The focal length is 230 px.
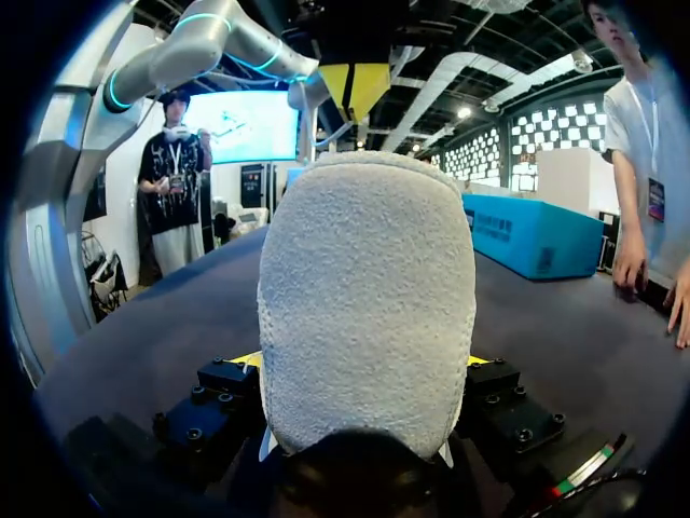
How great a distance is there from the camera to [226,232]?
3.044 metres

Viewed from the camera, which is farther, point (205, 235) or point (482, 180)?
point (482, 180)

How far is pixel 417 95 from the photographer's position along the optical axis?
178.36 inches

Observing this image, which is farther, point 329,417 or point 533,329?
point 533,329

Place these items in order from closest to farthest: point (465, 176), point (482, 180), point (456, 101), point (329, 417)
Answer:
point (329, 417) < point (456, 101) < point (482, 180) < point (465, 176)

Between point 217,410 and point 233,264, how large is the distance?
1.197ft

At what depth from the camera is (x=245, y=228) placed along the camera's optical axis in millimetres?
3572

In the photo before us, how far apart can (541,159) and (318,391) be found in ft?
21.387

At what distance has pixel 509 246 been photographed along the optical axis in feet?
1.252

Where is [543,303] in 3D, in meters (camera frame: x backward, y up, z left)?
(-0.236, -0.054, -0.256)

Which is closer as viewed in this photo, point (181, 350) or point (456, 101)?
point (181, 350)

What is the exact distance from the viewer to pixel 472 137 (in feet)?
19.060

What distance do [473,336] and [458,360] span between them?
0.160 m

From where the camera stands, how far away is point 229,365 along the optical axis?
73 mm

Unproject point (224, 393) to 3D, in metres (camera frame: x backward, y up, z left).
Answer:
(-0.060, -0.045, 0.048)

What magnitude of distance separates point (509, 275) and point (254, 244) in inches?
22.05

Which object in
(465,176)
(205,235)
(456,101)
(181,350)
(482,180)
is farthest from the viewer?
(465,176)

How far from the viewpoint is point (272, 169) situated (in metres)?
3.996

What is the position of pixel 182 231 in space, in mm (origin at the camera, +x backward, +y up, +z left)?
(-992, 192, 1008)

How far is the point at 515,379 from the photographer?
0.061m

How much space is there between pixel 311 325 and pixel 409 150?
795.6cm

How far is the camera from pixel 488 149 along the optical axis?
5.356 m

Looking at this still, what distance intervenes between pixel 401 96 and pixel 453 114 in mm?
1702
